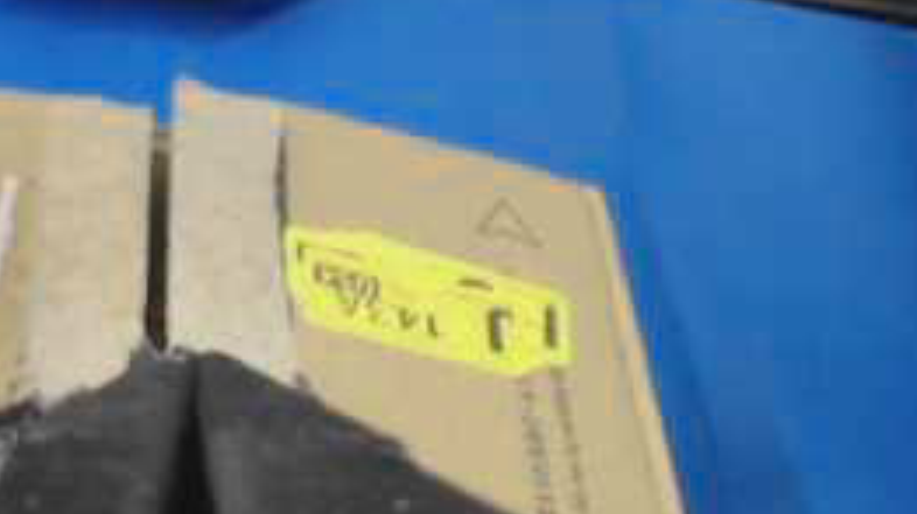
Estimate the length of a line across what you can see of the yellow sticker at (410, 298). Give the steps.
Real size: about 6.2 cm
Edges: (287, 261), (575, 348)
Size in pixels = sqrt((575 - 287)^2 + (348 - 261)^2) = 301 px
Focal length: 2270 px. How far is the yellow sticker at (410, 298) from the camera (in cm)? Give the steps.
Depth = focal length * real size / size in pixels = 2270 * 6.2 / 301 = 46.8 cm
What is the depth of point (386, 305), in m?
0.458
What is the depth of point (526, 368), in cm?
45.5
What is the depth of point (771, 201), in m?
0.719
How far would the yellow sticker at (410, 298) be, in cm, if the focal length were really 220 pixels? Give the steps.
Depth = focal length * real size / size in pixels = 220 * 6.2 / 301 = 4.5 cm
